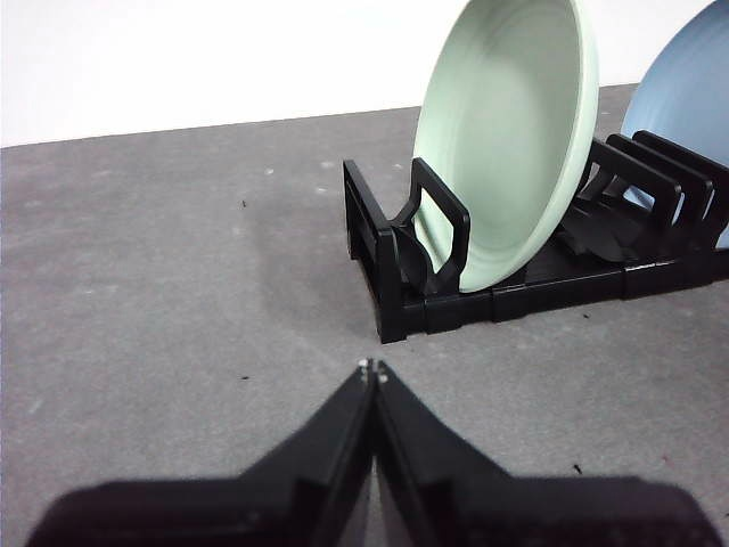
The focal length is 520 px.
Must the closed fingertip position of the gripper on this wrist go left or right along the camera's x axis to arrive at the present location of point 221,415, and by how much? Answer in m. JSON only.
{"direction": "left", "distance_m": 0.083}

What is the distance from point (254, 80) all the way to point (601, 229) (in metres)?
0.53

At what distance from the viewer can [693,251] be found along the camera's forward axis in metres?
0.35

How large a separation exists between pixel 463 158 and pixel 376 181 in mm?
167

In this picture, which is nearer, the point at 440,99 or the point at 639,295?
the point at 639,295

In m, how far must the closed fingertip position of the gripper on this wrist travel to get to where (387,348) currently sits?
0.20

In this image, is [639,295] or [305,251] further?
[305,251]

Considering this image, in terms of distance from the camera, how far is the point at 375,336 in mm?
331

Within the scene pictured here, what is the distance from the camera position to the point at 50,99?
2.221ft

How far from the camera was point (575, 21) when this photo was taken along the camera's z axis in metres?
0.25

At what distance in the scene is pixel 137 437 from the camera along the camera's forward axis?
269 millimetres

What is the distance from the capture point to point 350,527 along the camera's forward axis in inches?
3.62

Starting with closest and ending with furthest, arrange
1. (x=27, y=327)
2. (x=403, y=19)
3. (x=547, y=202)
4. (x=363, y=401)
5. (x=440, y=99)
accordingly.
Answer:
(x=363, y=401)
(x=547, y=202)
(x=27, y=327)
(x=440, y=99)
(x=403, y=19)

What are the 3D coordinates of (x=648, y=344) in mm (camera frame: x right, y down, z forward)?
(167, 43, 315)

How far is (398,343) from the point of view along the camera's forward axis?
1.066ft

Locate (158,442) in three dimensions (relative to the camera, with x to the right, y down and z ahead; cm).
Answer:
(-10.9, 8.6, 26.6)

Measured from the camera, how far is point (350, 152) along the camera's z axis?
0.62 meters

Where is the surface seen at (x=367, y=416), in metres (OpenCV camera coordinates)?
(-0.001, 0.029, 0.106)

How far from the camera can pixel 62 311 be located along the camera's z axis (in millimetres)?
365

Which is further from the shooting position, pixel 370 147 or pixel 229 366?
pixel 370 147

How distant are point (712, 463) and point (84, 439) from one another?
1.016 feet

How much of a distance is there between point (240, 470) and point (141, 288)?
0.634 ft

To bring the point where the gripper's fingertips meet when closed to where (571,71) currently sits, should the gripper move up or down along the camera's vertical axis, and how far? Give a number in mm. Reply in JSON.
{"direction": "up", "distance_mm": 134}

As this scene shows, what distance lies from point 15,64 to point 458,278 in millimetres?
655

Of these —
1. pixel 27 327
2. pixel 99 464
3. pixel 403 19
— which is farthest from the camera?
pixel 403 19

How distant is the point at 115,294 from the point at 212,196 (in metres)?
0.17

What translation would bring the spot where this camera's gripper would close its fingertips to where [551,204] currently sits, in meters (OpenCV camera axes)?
(0.087, -0.064, 0.133)
